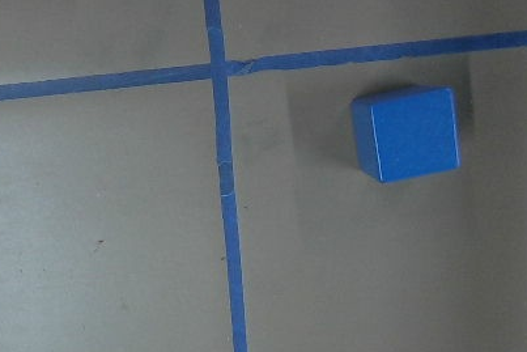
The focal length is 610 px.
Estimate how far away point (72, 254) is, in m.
0.44
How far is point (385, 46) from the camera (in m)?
0.40
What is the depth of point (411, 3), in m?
0.39
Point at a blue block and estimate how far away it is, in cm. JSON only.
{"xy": [406, 127], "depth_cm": 36.2}
